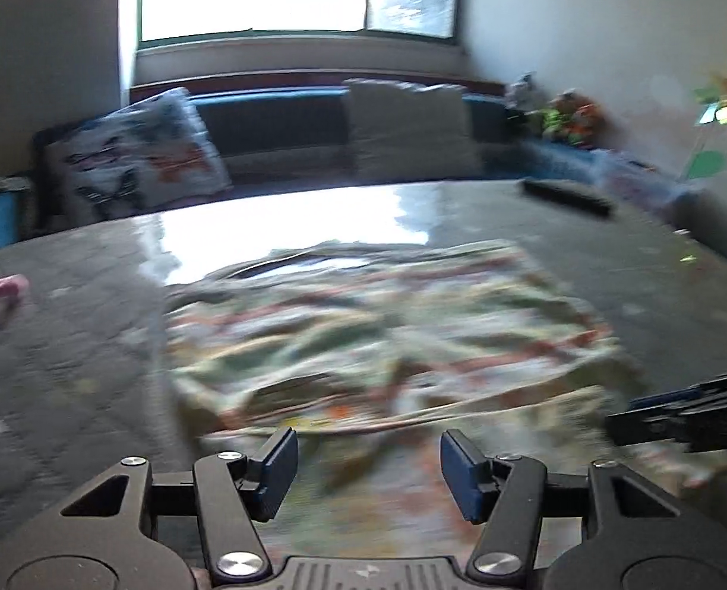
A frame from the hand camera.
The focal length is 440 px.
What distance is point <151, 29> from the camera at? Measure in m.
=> 1.976 meters.
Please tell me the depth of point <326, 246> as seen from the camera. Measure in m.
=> Roughly 0.445 meters from the viewpoint.
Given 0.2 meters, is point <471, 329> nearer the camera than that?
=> No.
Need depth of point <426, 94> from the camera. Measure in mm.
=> Close to 1820 millimeters.
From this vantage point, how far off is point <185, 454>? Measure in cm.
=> The depth is 21.1 centimeters.
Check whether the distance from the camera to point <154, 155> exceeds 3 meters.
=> No.
